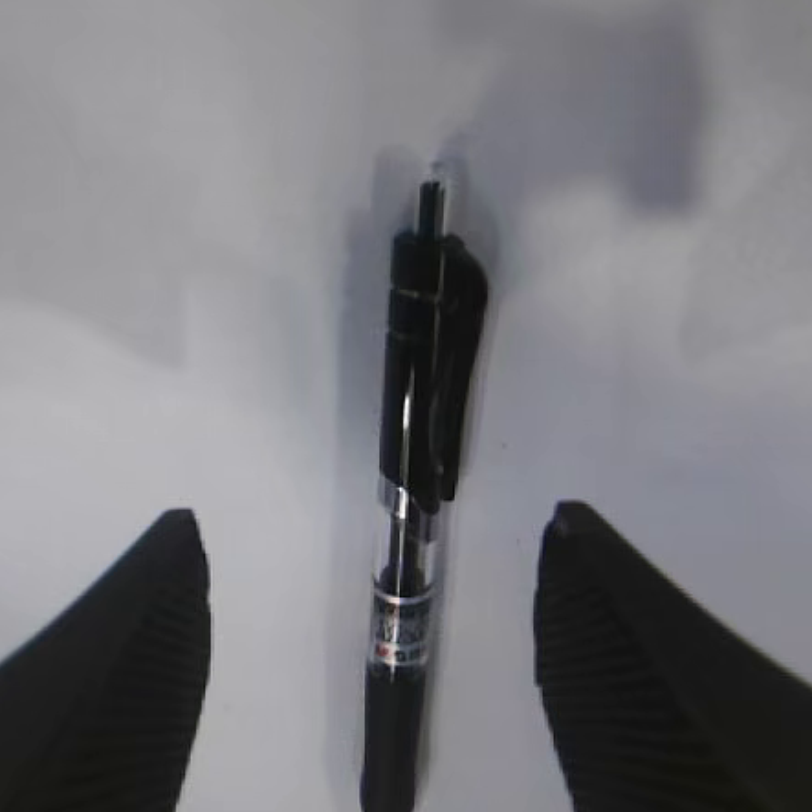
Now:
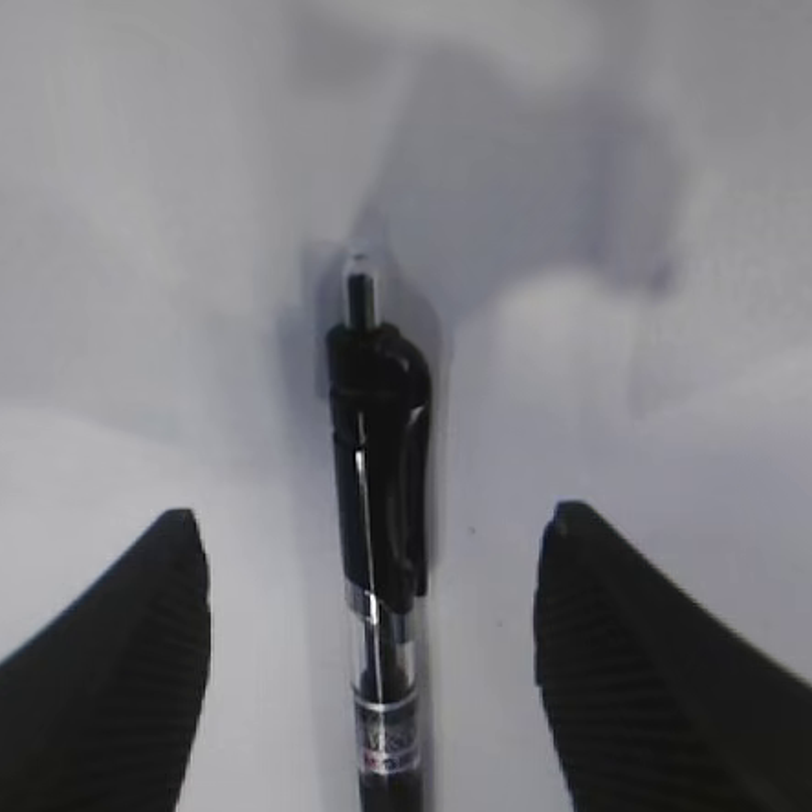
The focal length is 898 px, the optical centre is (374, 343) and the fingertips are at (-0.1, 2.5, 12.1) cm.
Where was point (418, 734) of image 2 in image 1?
[429, 631]
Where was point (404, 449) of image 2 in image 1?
[452, 357]
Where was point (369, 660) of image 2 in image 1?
[392, 554]
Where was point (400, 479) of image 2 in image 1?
[445, 385]
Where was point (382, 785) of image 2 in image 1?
[388, 676]
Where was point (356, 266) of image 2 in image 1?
[432, 174]
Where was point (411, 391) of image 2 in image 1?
[467, 302]
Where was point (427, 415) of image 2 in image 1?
[479, 327]
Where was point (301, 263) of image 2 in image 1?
[375, 169]
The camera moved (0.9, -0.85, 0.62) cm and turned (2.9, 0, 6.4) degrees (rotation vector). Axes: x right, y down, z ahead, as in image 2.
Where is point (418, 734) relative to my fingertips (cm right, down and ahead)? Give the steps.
In image 1: (429, 631)
Lens distortion: small
With the camera's turn undone = (429, 631) rotated by (-2.9, 0, -6.4) degrees = (465, 674)
Disparity in y = 674 − 734 = -60 px
Pixels from centre = 674 − 343 = 331 px
Depth = (focal length × move down − pixels from centre × move ahead) / disparity = (898 × (-0.85) − 331 × 0.62) / (-60) = (-763.3 − 205.22) / (-60) = -968.52 / (-60) = 16.1 cm
Right of the camera = (x − centre x) × depth / focal length = (418 − 374) × 16.1 / 898 = 0.8 cm
Down from the camera = (y − centre y) × depth / focal length = (734 − 343) × 16.1 / 898 = 7.0 cm
Offset = (right, down, depth) − fingertips = (0.8, 7.0, 16.1) − (-0.1, 2.5, 12.1) = (0.9, 4.5, 4.0) cm
Is that point where the fingertips would close? no
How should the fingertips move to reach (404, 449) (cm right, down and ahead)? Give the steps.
In image 1: (452, 357)
Lens distortion: small
With the camera's turn undone = (452, 357) rotated by (-2.9, 0, -6.4) degrees = (456, 394)
Disparity in y = 394 − 449 = -55 px
Pixels from centre = 394 − 343 = 51 px
Depth = (focal length × move down − pixels from centre × move ahead) / disparity = (898 × (-0.85) − 51 × 0.62) / (-55) = (-763.3 − 31.62) / (-55) = -794.92 / (-55) = 14.5 cm
Right of the camera = (x − centre x) × depth / focal length = (404 − 374) × 14.5 / 898 = 0.5 cm
Down from the camera = (y − centre y) × depth / focal length = (449 − 343) × 14.5 / 898 = 1.7 cm
Offset = (right, down, depth) − fingertips = (0.5, 1.7, 14.5) − (-0.1, 2.5, 12.1) = (0.6, -0.8, 2.4) cm
Is that point where the fingertips would close? no
